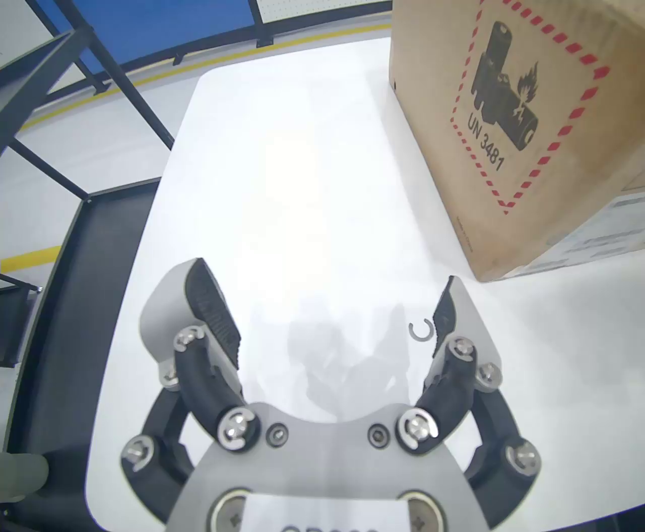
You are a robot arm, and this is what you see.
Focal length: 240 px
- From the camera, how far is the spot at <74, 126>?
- 163.9 centimetres
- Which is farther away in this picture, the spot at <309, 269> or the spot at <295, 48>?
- the spot at <295, 48>
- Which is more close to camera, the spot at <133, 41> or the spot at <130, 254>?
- the spot at <130, 254>
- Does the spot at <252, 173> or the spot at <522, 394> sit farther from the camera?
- the spot at <252, 173>
